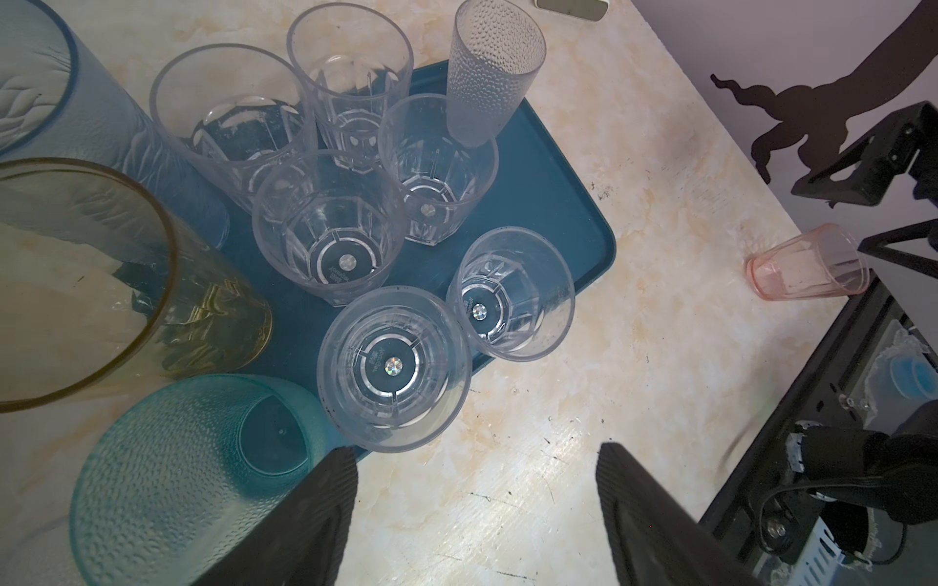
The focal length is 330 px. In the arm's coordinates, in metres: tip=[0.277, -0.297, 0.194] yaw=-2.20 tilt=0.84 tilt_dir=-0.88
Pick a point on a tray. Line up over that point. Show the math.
Tray: at (553, 203)
Where the gripper would land: (430, 437)
Error right in the picture ≈ 0.138 m
Error up in the picture ≈ 0.206 m
Picture right, in the arm's axes = (cos(yaw), sin(yaw)) = (cos(-2.20), sin(-2.20)) = (-0.589, -0.808)
Picture up, in the arm's axes = (-sin(yaw), cos(yaw)) = (0.808, -0.589)
Move = error right × picture right + error up × picture up = 0.138 × (-0.589, -0.808) + 0.206 × (0.808, -0.589) = (0.085, -0.233) m
Target = tip + move = (0.277, -0.297) + (0.085, -0.233) = (0.362, -0.530) m
Distance to move = √(0.085² + (-0.233)²) = 0.248 m
Already lined up (within 0.02 m)? 0.248 ≥ 0.02, so no
